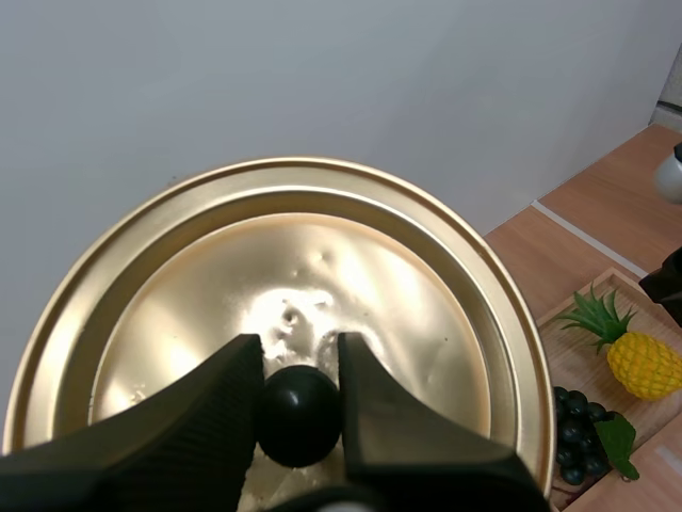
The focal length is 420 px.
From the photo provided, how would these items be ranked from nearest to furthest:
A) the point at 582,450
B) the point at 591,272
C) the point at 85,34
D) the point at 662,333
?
1. the point at 85,34
2. the point at 582,450
3. the point at 662,333
4. the point at 591,272

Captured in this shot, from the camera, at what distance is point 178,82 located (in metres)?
0.266

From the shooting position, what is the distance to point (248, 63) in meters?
0.283

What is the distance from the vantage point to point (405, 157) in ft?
1.399

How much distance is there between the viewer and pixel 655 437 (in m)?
0.394

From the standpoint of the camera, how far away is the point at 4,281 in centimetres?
28.3

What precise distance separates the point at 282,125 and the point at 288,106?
0.016 m

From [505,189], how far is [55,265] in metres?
0.516

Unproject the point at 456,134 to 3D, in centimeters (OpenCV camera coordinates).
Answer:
(11.7, -13.0, 44.8)

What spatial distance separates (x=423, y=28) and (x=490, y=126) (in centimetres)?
16.6

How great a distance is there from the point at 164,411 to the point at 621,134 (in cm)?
77.3

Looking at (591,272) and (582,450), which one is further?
(591,272)

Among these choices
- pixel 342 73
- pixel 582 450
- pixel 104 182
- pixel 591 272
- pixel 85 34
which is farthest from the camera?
pixel 591 272

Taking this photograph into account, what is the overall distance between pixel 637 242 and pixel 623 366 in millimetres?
223

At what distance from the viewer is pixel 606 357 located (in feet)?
1.518

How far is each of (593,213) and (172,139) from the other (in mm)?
571

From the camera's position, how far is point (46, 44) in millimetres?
219

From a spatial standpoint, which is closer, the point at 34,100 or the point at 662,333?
the point at 34,100

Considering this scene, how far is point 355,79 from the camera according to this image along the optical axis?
0.339 metres

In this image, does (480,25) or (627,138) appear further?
(627,138)

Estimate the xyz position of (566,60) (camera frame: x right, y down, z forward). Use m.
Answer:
(0.249, -0.222, 0.468)

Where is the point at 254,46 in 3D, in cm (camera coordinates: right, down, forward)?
(-6.4, -14.1, 27.8)

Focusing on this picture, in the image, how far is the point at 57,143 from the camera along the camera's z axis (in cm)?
25.0
